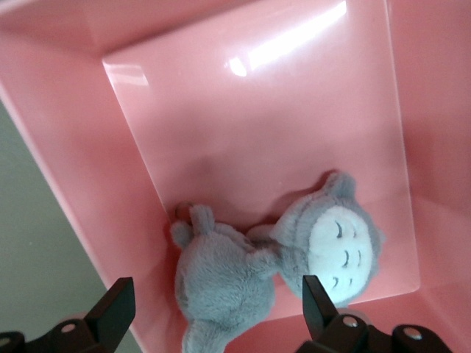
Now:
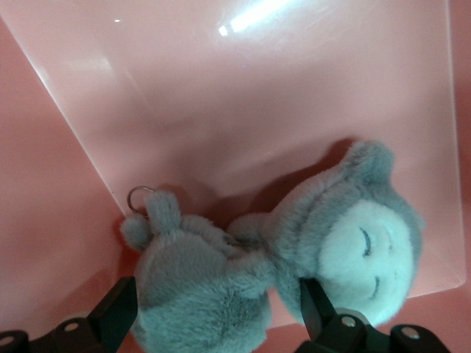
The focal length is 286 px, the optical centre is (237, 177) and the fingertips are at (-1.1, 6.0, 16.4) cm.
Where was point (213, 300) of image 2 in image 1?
[236, 278]
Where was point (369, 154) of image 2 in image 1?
[339, 178]
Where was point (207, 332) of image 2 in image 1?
[231, 300]
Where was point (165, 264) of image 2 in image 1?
[204, 253]
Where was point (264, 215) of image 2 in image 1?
[272, 225]
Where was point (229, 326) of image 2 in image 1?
[246, 297]
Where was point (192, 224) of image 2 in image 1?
[222, 229]
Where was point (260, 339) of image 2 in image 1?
[267, 312]
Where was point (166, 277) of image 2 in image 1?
[205, 261]
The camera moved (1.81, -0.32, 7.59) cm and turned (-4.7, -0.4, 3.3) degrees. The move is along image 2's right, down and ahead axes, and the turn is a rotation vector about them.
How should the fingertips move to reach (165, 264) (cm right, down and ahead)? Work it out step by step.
In image 1: (204, 253)
Lens distortion: small
With the camera's turn undone = (204, 253) rotated by (4.7, 0.4, -3.3) degrees = (210, 230)
Parallax in x = 210 - 165 = 45 px
Pixels from centre = 210 - 237 = -27 px
Depth = (focal length × move right - pixels from centre × move ahead) / parallax = (286 × 1.81 - (-27) × 7.59) / 45 = (517.66 - (-204.93)) / 45 = 722.59 / 45 = 16.1 cm
Right of the camera = (x - centre x) × depth / focal length = (165 - 237) × 16.1 / 286 = -4.1 cm
Down from the camera = (y - centre y) × depth / focal length = (264 - 177) × 16.1 / 286 = 4.9 cm
From the fingertips = (right, down, depth) - fingertips = (-4.1, 4.9, 16.1) - (-1.1, 6.0, 16.4) = (-3.0, -1.1, -0.3) cm
Is that point where the fingertips would close? maybe
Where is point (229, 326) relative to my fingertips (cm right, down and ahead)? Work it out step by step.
In image 1: (246, 297)
Lens distortion: small
With the camera's turn undone = (246, 297) rotated by (4.7, 0.4, -3.3) degrees = (254, 270)
Parallax in y = 270 - 326 = -56 px
Pixels from centre = 270 - 177 = 93 px
Depth = (focal length × move down - pixels from centre × move ahead) / parallax = (286 × (-0.32) - 93 × 7.59) / (-56) = (-91.52 - 705.87) / (-56) = -797.39 / (-56) = 14.2 cm
Right of the camera = (x - centre x) × depth / focal length = (229 - 237) × 14.2 / 286 = -0.4 cm
Down from the camera = (y - centre y) × depth / focal length = (326 - 177) × 14.2 / 286 = 7.4 cm
From the fingertips = (right, down, depth) - fingertips = (-0.4, 7.4, 14.2) - (-1.1, 6.0, 16.4) = (0.7, 1.4, -2.2) cm
Is that point where the fingertips would close? maybe
